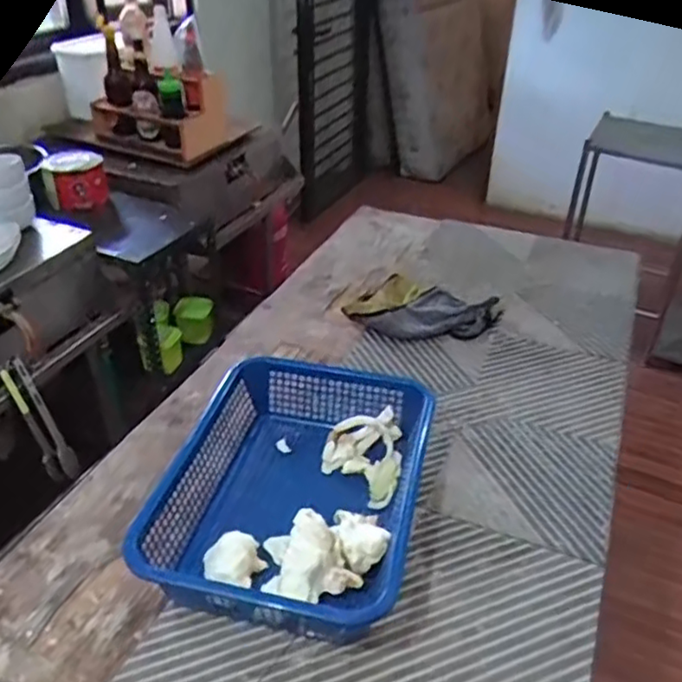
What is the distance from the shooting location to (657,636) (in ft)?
5.362

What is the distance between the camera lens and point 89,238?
1469 mm

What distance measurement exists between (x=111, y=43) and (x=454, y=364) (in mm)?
1275

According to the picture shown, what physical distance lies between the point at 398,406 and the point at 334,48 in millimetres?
2269

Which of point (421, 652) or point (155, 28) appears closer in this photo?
point (421, 652)

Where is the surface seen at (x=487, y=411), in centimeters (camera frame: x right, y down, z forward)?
(20.0, 9.6, 90.2)

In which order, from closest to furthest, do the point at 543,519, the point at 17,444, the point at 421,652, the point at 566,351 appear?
the point at 421,652, the point at 543,519, the point at 566,351, the point at 17,444

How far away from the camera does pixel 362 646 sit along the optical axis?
2.064 ft

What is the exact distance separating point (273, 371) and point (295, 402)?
0.052m

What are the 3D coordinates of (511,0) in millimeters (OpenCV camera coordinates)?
(592, -1179, 2295)

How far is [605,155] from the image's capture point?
2011mm

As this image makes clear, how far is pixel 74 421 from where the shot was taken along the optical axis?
1.748 meters

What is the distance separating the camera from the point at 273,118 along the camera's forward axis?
2.731m

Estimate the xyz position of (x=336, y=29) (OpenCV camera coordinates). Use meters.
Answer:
(-0.019, -1.238, 2.637)

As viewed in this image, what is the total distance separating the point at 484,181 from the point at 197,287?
1.366 meters

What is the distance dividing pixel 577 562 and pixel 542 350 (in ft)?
1.234

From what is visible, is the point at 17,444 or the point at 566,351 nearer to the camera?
the point at 566,351

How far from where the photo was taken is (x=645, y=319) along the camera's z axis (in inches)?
97.13

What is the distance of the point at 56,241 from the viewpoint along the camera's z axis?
1.472m

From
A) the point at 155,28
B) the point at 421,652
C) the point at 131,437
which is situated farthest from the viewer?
the point at 155,28

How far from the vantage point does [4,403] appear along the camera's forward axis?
1287 mm

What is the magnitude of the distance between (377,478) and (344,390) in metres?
0.118
